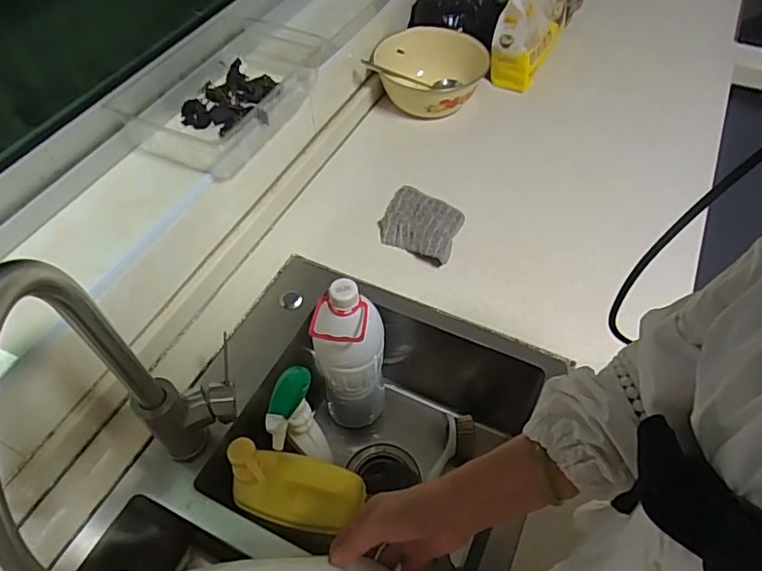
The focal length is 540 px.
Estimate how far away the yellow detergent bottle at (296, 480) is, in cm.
58.1
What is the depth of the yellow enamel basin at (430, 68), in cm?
99.7
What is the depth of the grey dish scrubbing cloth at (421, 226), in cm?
80.4
